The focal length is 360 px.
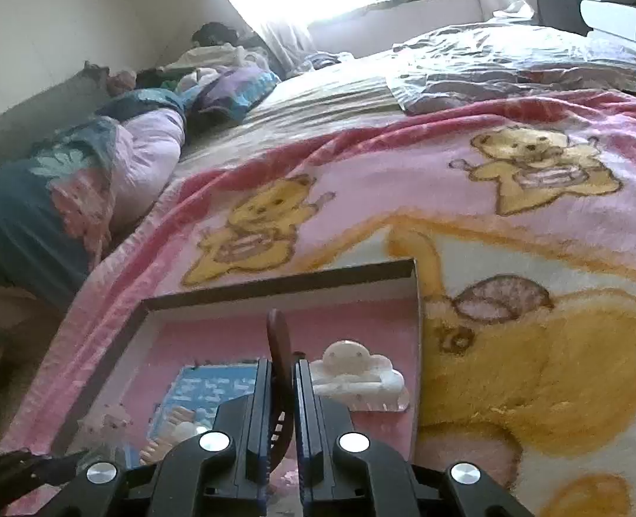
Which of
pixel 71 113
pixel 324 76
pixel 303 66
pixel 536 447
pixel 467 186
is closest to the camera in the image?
pixel 536 447

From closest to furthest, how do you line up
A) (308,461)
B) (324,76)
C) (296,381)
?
(308,461) → (296,381) → (324,76)

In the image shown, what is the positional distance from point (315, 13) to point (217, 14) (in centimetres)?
73.7

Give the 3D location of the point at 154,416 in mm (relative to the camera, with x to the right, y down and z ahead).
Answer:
(-142, 138, 273)

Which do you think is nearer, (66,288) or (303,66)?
(66,288)

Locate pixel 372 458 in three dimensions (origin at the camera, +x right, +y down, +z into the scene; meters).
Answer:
(0.013, 0.044, 0.071)

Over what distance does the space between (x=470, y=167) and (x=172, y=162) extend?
72.5 cm

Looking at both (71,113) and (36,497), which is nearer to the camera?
(36,497)

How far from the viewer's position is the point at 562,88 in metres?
0.498

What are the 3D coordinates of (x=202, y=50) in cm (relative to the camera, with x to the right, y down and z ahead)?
(-72.1, -139.0, 202.2)

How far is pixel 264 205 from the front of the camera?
51.6cm

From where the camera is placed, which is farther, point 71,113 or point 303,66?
point 303,66

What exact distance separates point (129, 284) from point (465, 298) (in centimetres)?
47.0

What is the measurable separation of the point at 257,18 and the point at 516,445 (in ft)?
9.040

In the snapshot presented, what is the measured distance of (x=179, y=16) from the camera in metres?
2.181

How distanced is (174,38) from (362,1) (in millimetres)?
1450

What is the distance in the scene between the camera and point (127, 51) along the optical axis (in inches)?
80.13

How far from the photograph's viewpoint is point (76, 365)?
1.275 ft

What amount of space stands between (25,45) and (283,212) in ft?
7.045

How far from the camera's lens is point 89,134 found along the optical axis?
0.576 metres

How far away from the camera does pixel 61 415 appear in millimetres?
322

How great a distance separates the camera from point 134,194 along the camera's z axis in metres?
0.668

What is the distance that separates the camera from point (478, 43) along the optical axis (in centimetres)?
97.1
